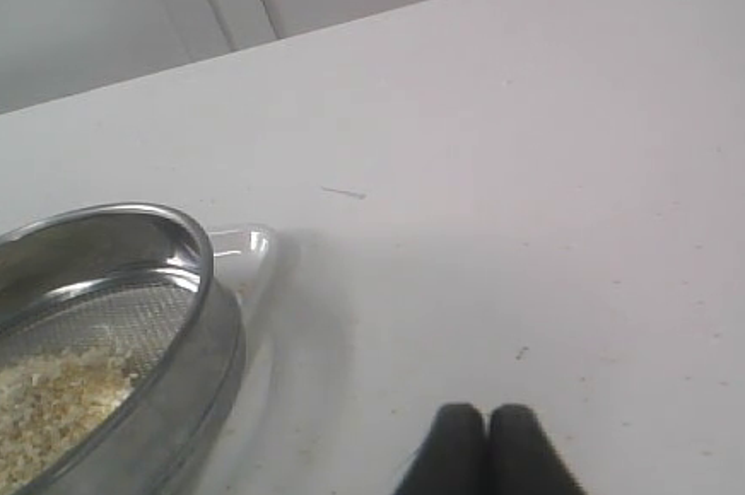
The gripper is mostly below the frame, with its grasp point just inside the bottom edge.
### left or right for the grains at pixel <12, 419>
left

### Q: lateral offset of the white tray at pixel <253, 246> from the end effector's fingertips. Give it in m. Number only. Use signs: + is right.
-0.115

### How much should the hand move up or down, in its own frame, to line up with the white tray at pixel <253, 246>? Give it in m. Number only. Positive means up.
-0.084

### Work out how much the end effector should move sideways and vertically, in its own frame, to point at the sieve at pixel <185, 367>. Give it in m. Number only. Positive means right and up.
[-0.106, -0.079]

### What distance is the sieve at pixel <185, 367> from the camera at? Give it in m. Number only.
0.316

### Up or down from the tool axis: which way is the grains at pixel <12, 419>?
down

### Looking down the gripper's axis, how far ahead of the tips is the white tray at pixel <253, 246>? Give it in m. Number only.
0.326

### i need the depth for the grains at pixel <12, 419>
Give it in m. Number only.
0.350

